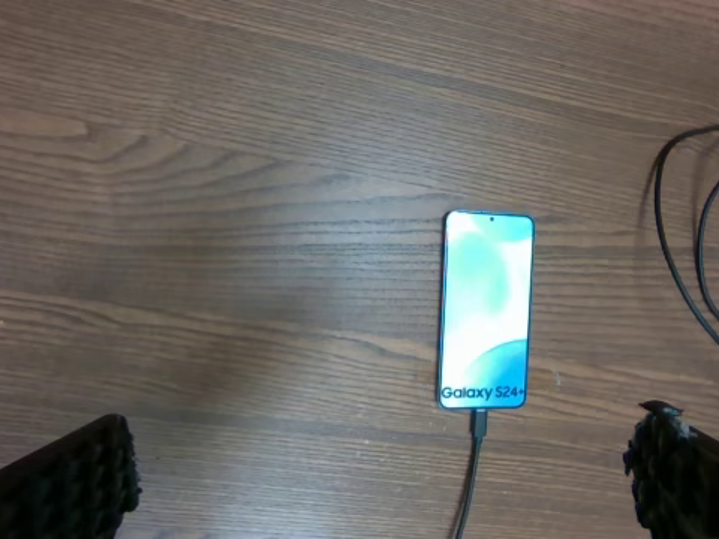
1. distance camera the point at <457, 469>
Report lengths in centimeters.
40 cm.
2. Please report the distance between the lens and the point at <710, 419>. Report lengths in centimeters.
44 cm.
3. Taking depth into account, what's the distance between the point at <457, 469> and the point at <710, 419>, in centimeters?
25 cm.
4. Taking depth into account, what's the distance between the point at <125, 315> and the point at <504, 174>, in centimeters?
31 cm.
